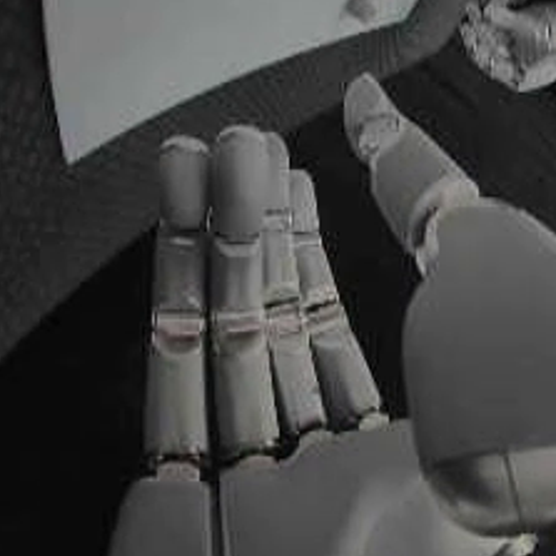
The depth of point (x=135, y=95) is 6 in.
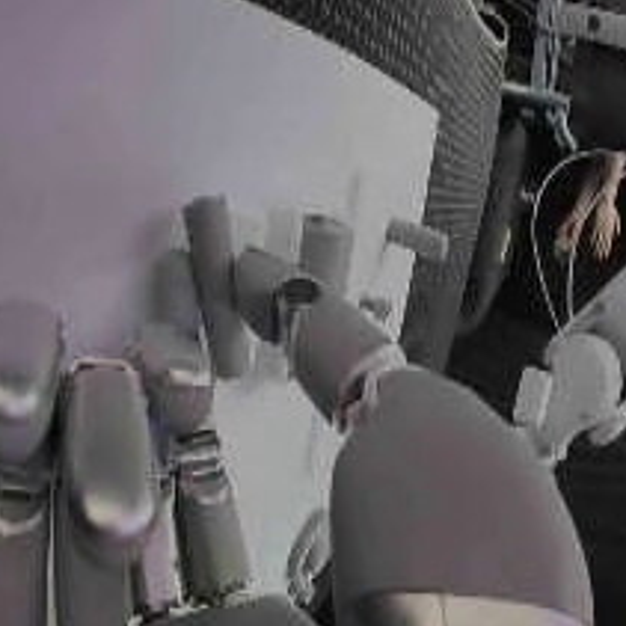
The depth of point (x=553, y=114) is 42 in.
